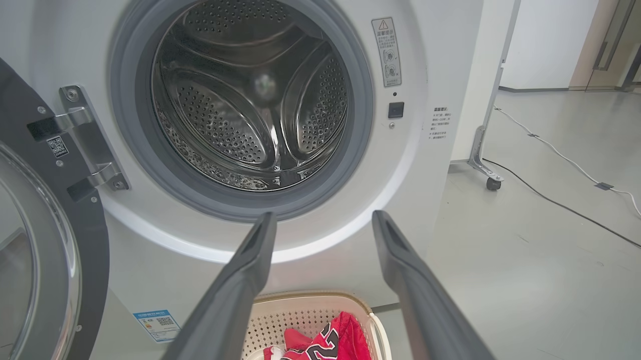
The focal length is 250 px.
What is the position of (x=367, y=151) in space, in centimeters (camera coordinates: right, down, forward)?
(6.8, -6.3, 34.8)

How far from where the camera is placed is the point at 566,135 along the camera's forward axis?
1.49m

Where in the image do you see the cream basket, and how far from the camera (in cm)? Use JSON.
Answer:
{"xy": [300, 310], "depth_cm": 45.1}

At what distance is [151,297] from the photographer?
401mm

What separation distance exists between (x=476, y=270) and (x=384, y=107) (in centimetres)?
56.3

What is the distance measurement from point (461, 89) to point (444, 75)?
0.03 metres

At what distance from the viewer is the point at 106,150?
285 mm

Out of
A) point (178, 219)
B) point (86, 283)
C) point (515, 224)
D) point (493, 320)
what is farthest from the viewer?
point (515, 224)

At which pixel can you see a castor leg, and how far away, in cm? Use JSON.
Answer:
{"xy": [488, 172], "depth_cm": 99.5}

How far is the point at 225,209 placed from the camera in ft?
1.19

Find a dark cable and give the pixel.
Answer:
(565, 207)

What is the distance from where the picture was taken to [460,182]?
1030 mm

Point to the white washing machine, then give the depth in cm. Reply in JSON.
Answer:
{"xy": [430, 65], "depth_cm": 28.2}

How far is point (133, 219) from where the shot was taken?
1.105 feet

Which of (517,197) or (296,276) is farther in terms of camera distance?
(517,197)

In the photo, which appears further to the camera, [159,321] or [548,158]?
[548,158]

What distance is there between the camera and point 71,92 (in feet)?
0.82

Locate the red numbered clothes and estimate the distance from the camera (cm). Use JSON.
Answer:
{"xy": [330, 342], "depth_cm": 41.3}

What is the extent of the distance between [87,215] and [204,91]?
0.45 metres

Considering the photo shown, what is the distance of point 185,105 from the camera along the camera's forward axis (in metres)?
0.62

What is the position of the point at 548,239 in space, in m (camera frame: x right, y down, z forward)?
(0.714, 0.135, 0.738)

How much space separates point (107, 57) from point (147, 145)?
100 millimetres
